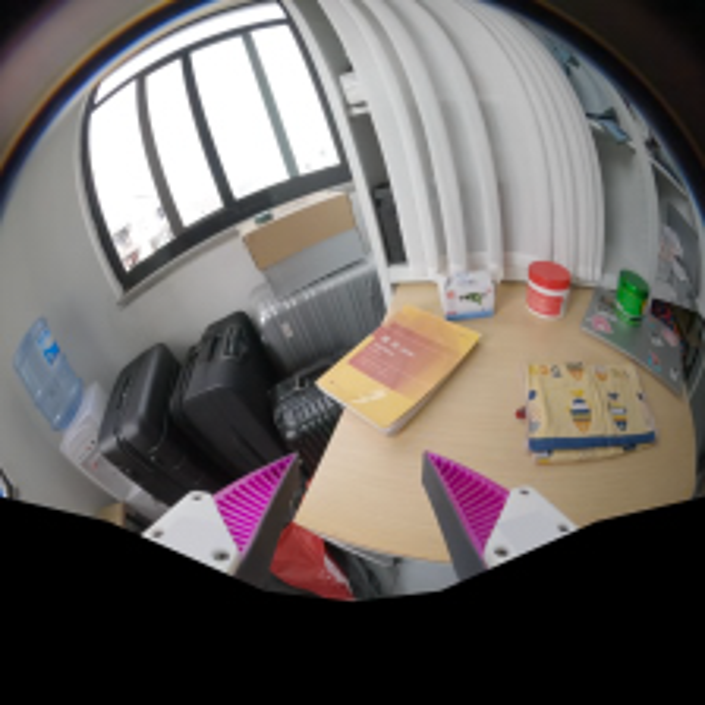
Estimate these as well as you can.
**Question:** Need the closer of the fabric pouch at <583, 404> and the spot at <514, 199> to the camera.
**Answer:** The fabric pouch at <583, 404>

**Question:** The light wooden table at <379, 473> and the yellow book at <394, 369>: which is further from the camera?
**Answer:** The yellow book

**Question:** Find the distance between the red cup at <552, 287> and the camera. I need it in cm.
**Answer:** 39.5 cm

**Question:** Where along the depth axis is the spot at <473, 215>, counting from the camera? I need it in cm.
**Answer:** 46.6 cm

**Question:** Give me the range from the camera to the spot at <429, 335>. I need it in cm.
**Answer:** 45.8 cm

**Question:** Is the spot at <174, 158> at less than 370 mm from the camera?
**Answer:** No

